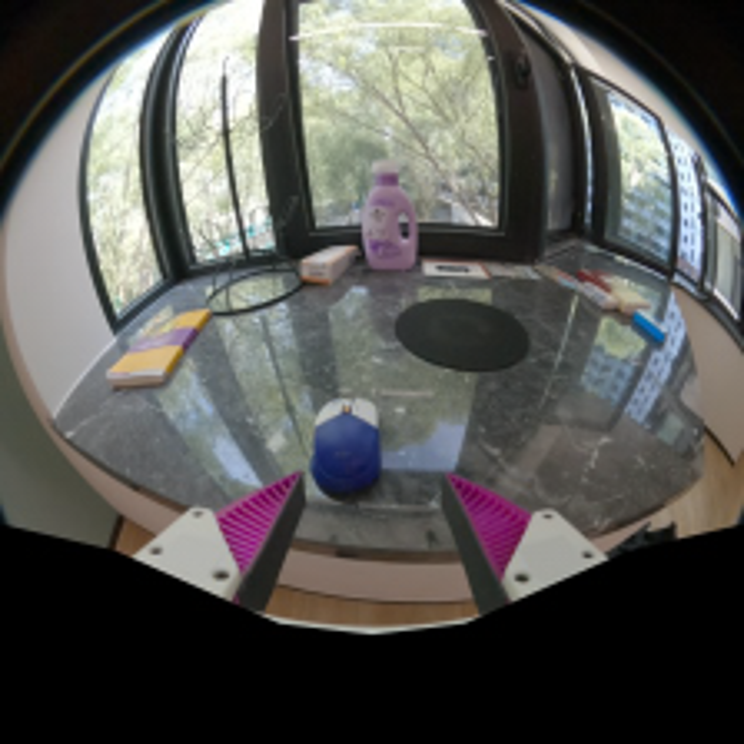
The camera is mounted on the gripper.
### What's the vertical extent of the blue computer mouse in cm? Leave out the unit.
4.4

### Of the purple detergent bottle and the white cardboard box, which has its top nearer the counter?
white cardboard box

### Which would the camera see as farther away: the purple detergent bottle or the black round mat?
purple detergent bottle

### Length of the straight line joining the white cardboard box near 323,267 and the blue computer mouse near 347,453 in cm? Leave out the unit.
48.1

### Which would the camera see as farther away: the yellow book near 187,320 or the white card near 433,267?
white card

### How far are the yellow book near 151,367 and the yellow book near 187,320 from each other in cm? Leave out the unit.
16.2

